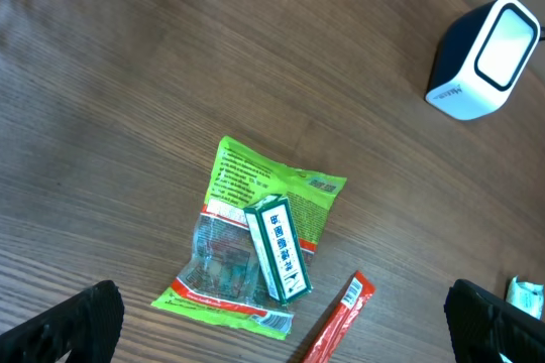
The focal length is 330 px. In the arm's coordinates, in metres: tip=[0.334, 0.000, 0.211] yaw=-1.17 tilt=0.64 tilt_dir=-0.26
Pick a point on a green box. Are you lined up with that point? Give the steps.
Green box: at (268, 215)
Going straight down, the gripper lands at: (182, 225)
Gap right in the image ≈ 0.066 m
Gap up in the image ≈ 0.011 m
Image right, in the arm's axes = (cos(yaw), sin(yaw)) = (cos(-1.17), sin(-1.17)) = (0.390, -0.921)
Image up, in the arm's axes = (-sin(yaw), cos(yaw)) = (0.921, 0.390)
Move = gap right × image right + gap up × image up = 0.066 × (0.390, -0.921) + 0.011 × (0.921, 0.390) = (0.036, -0.056) m
Target = tip + move = (0.334, 0.000) + (0.036, -0.056) = (0.370, -0.056) m
Length of the move = √(0.036² + (-0.056)²) = 0.067 m
Lined up (within 0.02 m)? 0.067 ≥ 0.02, so no
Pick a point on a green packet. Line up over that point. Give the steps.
Green packet: at (217, 292)
Going straight down, the gripper lands at: (182, 225)
Gap right in the image ≈ 0.026 m
Gap up in the image ≈ -0.056 m
Image right, in the arm's axes = (cos(yaw), sin(yaw)) = (cos(-1.17), sin(-1.17)) = (0.390, -0.921)
Image up, in the arm's axes = (-sin(yaw), cos(yaw)) = (0.921, 0.390)
Move = gap right × image right + gap up × image up = 0.026 × (0.390, -0.921) + (-0.056) × (0.921, 0.390) = (-0.041, -0.046) m
Target = tip + move = (0.334, 0.000) + (-0.041, -0.046) = (0.293, -0.046) m
Length of the move = √((-0.041)² + (-0.046)²) = 0.062 m
Already lined up (within 0.02 m)? 0.062 ≥ 0.02, so no
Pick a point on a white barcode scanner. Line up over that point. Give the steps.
White barcode scanner: at (491, 39)
Going straight down, the gripper lands at: (182, 225)
Gap right in the image ≈ 0.325 m
Gap up in the image ≈ 0.209 m
Image right, in the arm's axes = (cos(yaw), sin(yaw)) = (cos(-1.17), sin(-1.17)) = (0.390, -0.921)
Image up, in the arm's axes = (-sin(yaw), cos(yaw)) = (0.921, 0.390)
Move = gap right × image right + gap up × image up = 0.325 × (0.390, -0.921) + 0.209 × (0.921, 0.390) = (0.319, -0.218) m
Target = tip + move = (0.334, 0.000) + (0.319, -0.218) = (0.653, -0.218) m
Length of the move = √(0.319² + (-0.218)²) = 0.386 m
Already lined up (within 0.02 m)? 0.386 ≥ 0.02, so no
